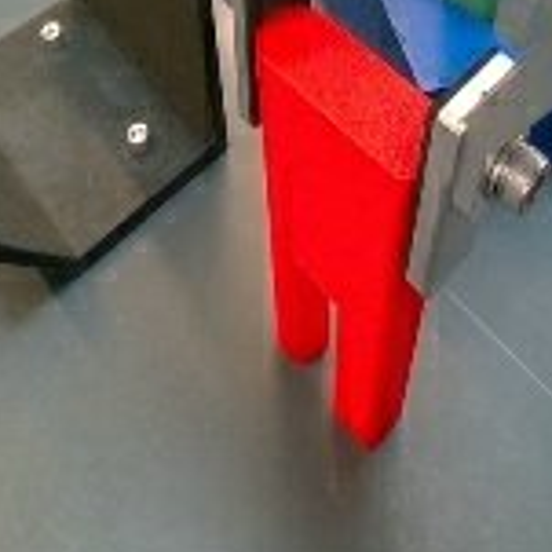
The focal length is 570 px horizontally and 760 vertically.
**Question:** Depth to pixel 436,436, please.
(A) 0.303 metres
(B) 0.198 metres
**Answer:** B

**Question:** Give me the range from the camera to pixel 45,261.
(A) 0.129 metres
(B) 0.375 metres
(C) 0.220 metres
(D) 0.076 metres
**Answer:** C

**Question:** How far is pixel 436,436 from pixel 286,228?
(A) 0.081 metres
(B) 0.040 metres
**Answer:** A

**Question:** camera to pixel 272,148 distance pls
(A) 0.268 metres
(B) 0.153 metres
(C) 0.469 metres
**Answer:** B

